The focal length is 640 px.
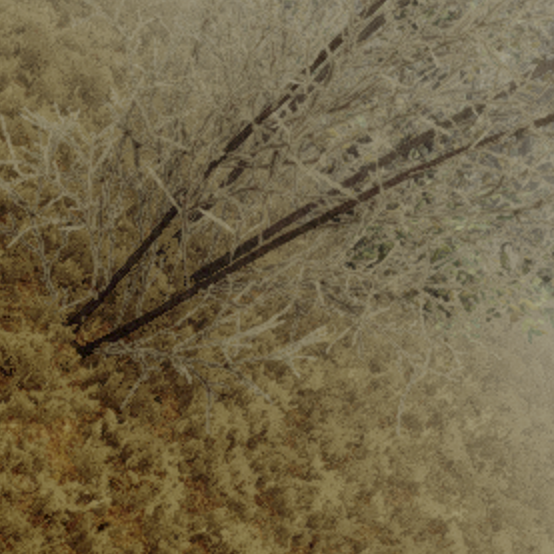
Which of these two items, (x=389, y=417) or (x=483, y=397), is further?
(x=483, y=397)

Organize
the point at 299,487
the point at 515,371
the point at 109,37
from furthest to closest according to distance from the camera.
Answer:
1. the point at 515,371
2. the point at 109,37
3. the point at 299,487

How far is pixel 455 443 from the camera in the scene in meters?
10.5

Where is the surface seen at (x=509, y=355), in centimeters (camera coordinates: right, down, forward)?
(503, 174, 1439)

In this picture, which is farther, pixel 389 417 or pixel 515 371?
pixel 515 371

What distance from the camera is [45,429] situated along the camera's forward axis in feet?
19.8

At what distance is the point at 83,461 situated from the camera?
588 centimetres

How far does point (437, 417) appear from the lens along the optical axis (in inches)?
443

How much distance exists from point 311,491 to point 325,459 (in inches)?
37.7

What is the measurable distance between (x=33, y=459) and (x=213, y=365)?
1816mm

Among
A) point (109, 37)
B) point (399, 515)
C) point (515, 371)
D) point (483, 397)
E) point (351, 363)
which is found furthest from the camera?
point (515, 371)

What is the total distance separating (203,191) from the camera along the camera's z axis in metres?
6.09

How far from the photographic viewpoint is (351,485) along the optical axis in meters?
8.13

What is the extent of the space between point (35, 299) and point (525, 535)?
29.5 ft

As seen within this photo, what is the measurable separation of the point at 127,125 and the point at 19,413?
2994 mm

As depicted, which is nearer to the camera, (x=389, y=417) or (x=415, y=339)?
(x=389, y=417)

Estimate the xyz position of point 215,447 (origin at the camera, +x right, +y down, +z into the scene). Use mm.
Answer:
(-693, 1867, 6902)

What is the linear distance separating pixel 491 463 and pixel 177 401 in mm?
5759

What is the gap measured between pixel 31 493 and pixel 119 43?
916 cm

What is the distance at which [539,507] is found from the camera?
11.6 m

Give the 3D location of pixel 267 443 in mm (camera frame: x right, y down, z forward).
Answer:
(-138, 1980, 7539)

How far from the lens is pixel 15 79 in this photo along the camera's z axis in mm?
9165

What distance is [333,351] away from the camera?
10295 millimetres
